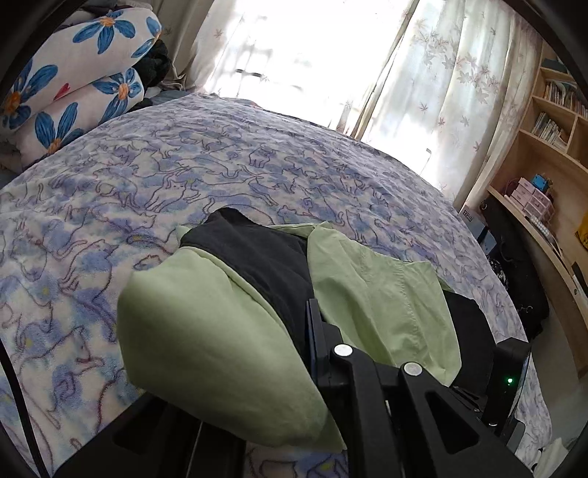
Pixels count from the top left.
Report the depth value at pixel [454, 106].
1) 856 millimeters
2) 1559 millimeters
1
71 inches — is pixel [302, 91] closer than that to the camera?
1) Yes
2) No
1
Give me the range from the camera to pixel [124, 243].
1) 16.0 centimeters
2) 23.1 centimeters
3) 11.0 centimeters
2
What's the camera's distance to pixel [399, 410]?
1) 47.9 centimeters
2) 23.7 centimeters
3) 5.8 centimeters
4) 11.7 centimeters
3
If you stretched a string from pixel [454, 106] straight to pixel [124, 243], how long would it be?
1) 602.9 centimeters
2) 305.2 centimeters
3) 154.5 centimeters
3
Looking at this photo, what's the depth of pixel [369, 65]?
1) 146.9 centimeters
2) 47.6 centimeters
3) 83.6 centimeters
3
